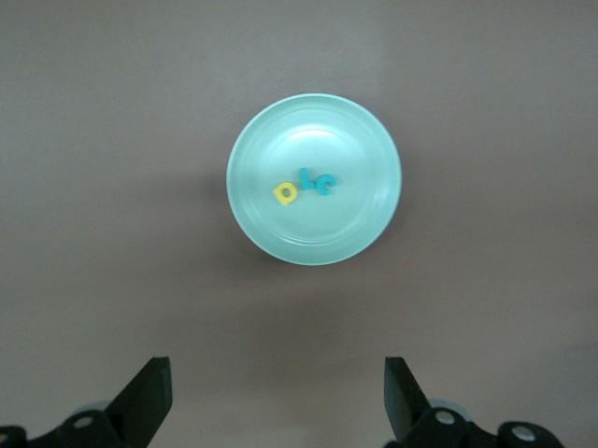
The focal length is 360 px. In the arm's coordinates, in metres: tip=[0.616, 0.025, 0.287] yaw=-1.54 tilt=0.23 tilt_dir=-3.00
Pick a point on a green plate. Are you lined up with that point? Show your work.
Green plate: pixel (365, 130)
Spot straight below the gripper: (286, 206)
Error right in the image ≈ 0.093 m
Error up in the image ≈ 0.088 m
Image right, in the arm's axes = (cos(yaw), sin(yaw)) = (cos(-1.54), sin(-1.54)) = (0.031, -1.000)
Image up, in the arm's axes = (-sin(yaw), cos(yaw)) = (1.000, 0.031)
Move = error right * image right + error up * image up = 0.093 * (0.031, -1.000) + 0.088 * (1.000, 0.031) = (0.091, -0.090) m
Target = tip + move = (0.616, 0.025) + (0.091, -0.090) = (0.707, -0.065) m
Length of the move = sqrt(0.091^2 + (-0.090)^2) = 0.128 m
Lined up (within 0.02 m)? 0.128 >= 0.02, so no
